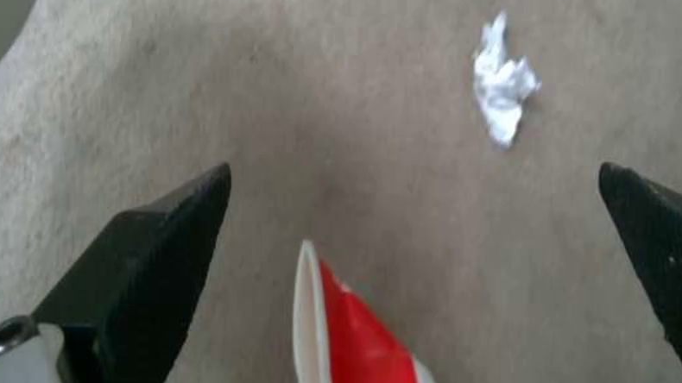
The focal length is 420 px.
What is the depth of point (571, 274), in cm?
29.0
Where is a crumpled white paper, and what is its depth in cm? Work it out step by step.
Pixel: (502, 83)
Edge pixels: (474, 94), (530, 66)
Apparent span = √((530 − 474)² + (94 − 66)²) = 63 px
Actual span ≈ 4.8 cm
Distance = focal length × actual span ÷ apparent span = 420 × 4.8 ÷ 63 = 32.0 cm
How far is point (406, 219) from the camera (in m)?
0.310
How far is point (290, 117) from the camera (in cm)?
34.1
